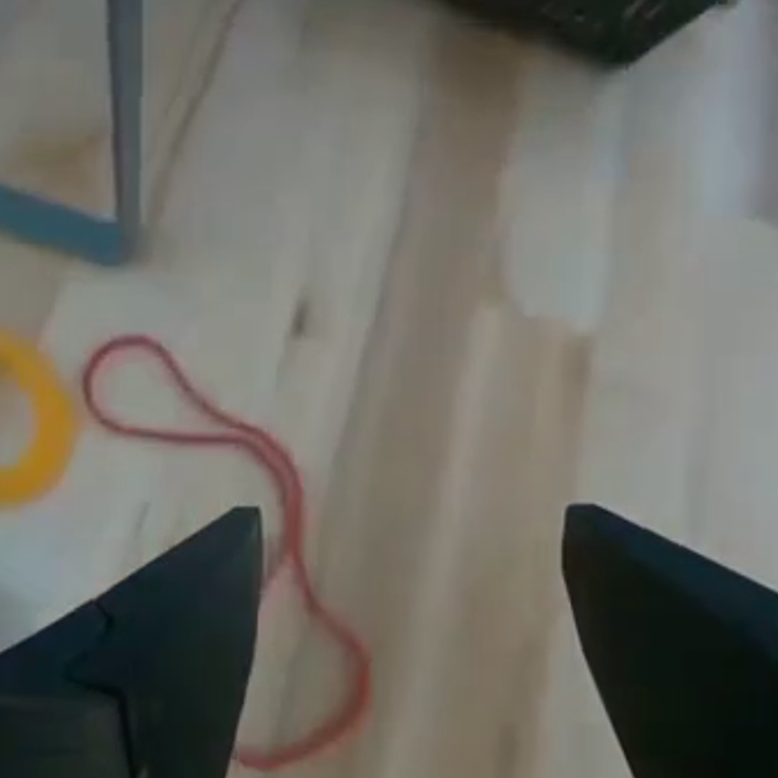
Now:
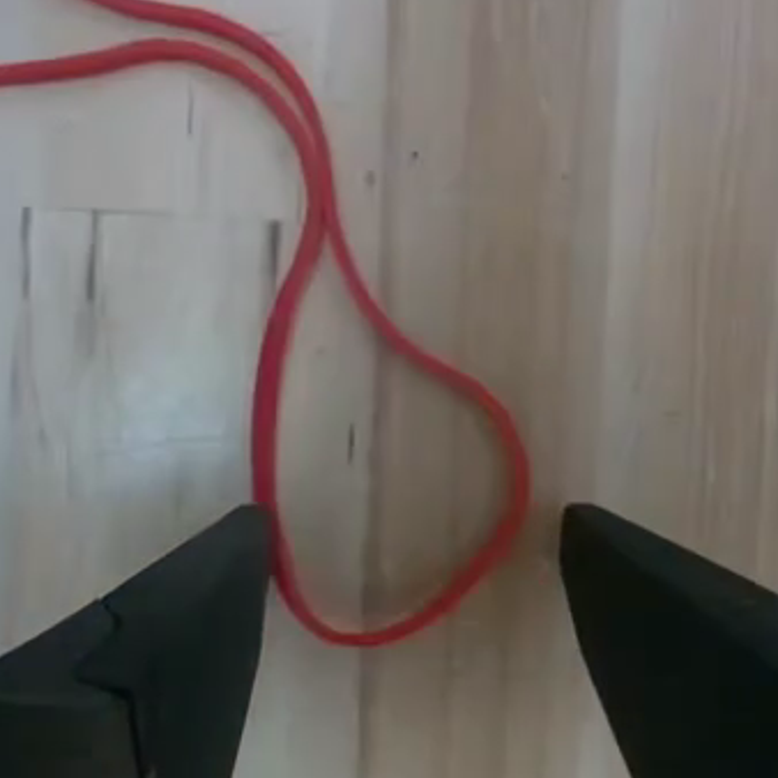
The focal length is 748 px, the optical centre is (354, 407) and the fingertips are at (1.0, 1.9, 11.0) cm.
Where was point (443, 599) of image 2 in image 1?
[316, 748]
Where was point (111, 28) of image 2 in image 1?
[207, 421]
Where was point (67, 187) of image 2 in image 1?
[169, 497]
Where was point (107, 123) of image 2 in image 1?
[197, 469]
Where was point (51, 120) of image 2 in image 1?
[171, 463]
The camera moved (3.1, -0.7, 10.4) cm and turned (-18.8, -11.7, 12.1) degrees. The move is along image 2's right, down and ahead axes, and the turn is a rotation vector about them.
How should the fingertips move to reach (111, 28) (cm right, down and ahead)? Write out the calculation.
In image 1: (207, 421)
Lens distortion: small
With the camera's turn undone = (207, 421) rotated by (18.8, 11.7, -12.1) degrees = (339, 187)
Shift in x = 339 − 111 = 228 px
Pixels from centre = 339 − 354 = -15 px
Depth = (focal length × move right − pixels from centre × move ahead) ÷ shift = (748 × 3.1 − (-15) × 10.4) ÷ 228 = (2318.8 − (-156)) ÷ 228 = 2474.8 ÷ 228 = 10.9 cm
Right of the camera = (x − centre x) × depth ÷ focal length = (111 − 354) × 10.9 ÷ 748 = -3.5 cm
Down from the camera = (y − centre y) × depth ÷ focal length = (28 − 407) × 10.9 ÷ 748 = -5.5 cm
Offset = (right, down, depth) − fingertips = (-3.5, -5.5, 10.9) − (1.0, 1.9, 11.0) = (-4.5, -7.4, -0.1) cm
Between the fingers? no
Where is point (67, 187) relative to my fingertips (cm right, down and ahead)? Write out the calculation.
In image 1: (169, 497)
Lens distortion: small
With the camera's turn undone = (169, 497) rotated by (18.8, 11.7, -12.1) degrees = (321, 271)
Shift in x = 321 − 67 = 254 px
Pixels from centre = 321 − 354 = -33 px
Depth = (focal length × move right − pixels from centre × move ahead) ÷ shift = (748 × 3.1 − (-33) × 10.4) ÷ 254 = (2318.8 − (-343.2)) ÷ 254 = 2662 ÷ 254 = 10.5 cm
Right of the camera = (x − centre x) × depth ÷ focal length = (67 − 354) × 10.5 ÷ 748 = -4.0 cm
Down from the camera = (y − centre y) × depth ÷ focal length = (187 − 407) × 10.5 ÷ 748 = -3.1 cm
Offset = (right, down, depth) − fingertips = (-4.0, -3.1, 10.5) − (1.0, 1.9, 11.0) = (-5.0, -5.0, -0.5) cm
Between the fingers? no
